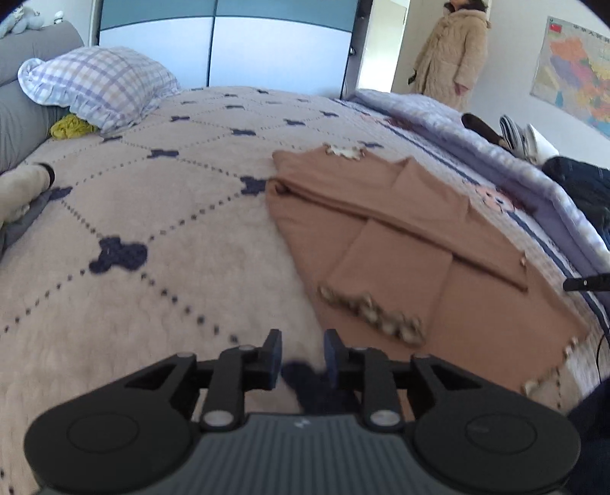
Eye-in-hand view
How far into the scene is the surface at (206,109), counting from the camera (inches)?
28.4
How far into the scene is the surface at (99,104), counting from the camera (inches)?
19.1
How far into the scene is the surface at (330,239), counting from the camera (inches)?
10.6
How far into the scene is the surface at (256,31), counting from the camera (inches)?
48.3
